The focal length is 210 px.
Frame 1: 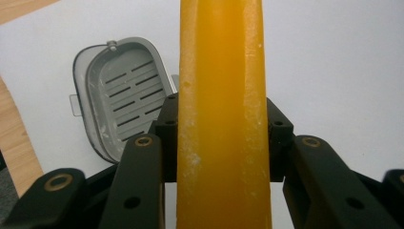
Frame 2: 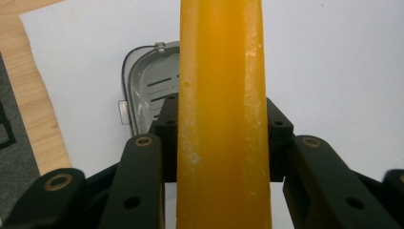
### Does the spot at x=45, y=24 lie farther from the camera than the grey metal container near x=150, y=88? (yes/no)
Yes

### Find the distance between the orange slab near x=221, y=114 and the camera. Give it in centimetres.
Approx. 7.1 centimetres

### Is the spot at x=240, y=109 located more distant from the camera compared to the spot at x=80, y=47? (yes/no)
No

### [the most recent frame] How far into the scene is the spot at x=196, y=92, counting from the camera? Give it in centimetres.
Approx. 7.3 centimetres

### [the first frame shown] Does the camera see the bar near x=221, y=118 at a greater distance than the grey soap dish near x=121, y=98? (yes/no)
No

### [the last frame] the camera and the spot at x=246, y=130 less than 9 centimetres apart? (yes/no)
Yes

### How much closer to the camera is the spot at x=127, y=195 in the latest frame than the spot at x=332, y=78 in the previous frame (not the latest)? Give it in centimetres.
21.2 centimetres

